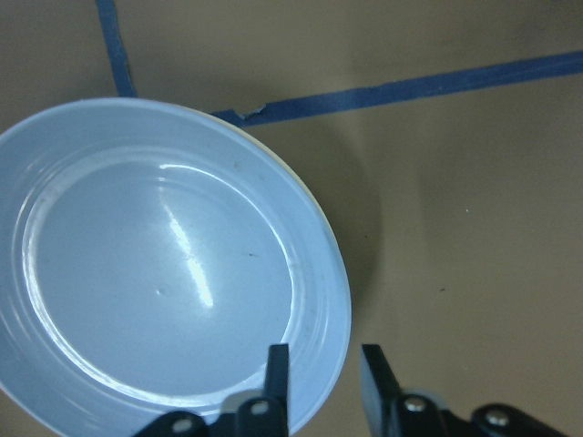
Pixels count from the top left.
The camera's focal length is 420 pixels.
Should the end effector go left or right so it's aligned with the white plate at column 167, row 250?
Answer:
Easy: left.
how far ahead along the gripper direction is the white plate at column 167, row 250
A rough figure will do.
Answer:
About 0.07 m along the axis.
